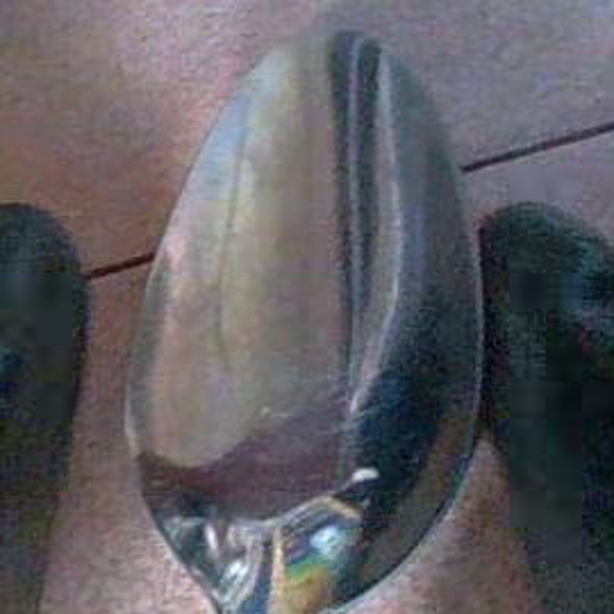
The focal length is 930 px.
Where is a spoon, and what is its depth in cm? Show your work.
Pixel: (312, 351)
Edge pixels: (130, 401), (478, 412)
Apparent size = √((478 - 130)² + (412 - 401)²) = 348 px
Physical size ≈ 3.8 cm
Depth = focal length × physical size / apparent size = 930 × 3.8 / 348 = 10.2 cm
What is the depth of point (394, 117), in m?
0.111
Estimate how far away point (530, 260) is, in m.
0.098
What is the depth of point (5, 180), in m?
0.153
